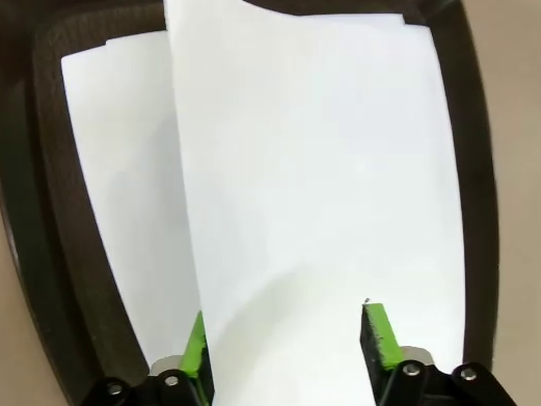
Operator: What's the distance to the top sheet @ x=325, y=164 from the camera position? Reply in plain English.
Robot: Approximately 21 cm.
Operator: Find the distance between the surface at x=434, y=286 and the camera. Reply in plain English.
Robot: The camera is 25 cm from the surface at x=434, y=286.
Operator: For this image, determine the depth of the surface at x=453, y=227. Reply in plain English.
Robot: 25 cm, roughly.
